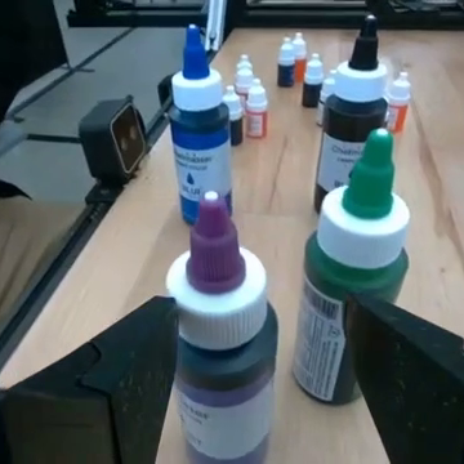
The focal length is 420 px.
### Identify whether the end effector should move up or down in the wrist image to point at the white cap at (x=313, y=77).
a. up
b. down
a.

### The small food coloring bottle at (x=356, y=259): offset from the fingertips, in the hand frame?
a. 3.1 centimetres left / 0.3 centimetres up / 2.3 centimetres forward
b. 3.1 centimetres right / 0.3 centimetres up / 2.3 centimetres forward
b.

### How far is the white cap at (x=313, y=77) displaced sideways from the gripper fingers?
a. 7.5 centimetres right
b. 7.5 centimetres left
a.

